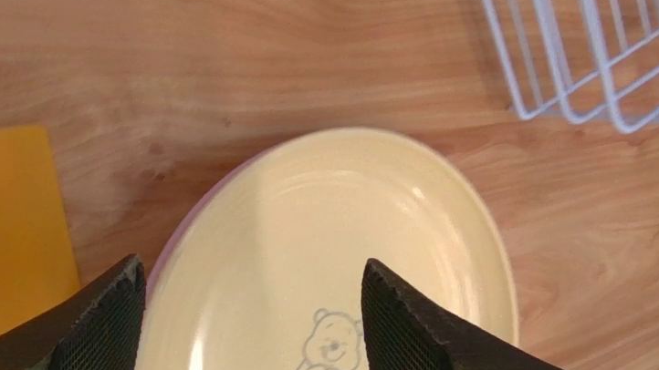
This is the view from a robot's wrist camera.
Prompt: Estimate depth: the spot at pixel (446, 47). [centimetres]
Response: I'd estimate 33.0 cm.

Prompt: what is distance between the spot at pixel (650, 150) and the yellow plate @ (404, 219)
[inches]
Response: About 9.4 in, straight-line.

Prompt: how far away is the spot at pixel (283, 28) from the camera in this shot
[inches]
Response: 10.7 in, roughly.

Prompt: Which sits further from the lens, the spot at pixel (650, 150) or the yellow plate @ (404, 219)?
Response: The spot at pixel (650, 150) is farther.

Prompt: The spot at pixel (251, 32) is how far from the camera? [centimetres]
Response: Approximately 26.3 cm.

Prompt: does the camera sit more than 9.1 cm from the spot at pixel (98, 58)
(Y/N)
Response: Y

